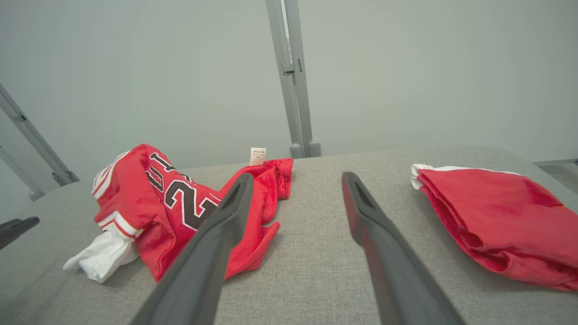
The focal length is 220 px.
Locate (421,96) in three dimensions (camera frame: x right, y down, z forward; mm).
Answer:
(317, -157, 524)

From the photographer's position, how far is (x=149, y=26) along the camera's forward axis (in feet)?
1.66

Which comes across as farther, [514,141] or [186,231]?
[514,141]

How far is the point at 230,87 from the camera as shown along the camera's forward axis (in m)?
0.56

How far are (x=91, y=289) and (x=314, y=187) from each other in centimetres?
32.1

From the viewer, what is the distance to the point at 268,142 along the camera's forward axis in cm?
63.3

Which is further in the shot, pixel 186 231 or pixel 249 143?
pixel 249 143

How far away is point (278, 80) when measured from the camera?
53.9cm

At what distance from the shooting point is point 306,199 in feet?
1.10

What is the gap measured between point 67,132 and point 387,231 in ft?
3.35

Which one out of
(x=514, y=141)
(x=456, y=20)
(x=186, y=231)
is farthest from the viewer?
(x=514, y=141)

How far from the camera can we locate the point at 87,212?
39.6cm

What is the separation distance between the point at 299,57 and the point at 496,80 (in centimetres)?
45.7

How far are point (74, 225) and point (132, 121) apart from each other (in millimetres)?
384

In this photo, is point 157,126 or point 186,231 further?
point 157,126

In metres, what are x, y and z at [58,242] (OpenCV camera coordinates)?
(-0.373, 0.130, 0.341)

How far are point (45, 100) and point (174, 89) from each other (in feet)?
1.53

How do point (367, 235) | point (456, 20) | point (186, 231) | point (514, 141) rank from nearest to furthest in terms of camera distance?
point (367, 235) < point (186, 231) < point (456, 20) < point (514, 141)

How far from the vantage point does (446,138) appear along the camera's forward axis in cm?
57.1

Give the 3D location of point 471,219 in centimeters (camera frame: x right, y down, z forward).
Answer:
(18.0, 5.7, 21.3)

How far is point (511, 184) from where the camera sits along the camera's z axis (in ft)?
0.84

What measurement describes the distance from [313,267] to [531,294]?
0.677 feet

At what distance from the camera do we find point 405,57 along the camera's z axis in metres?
0.49
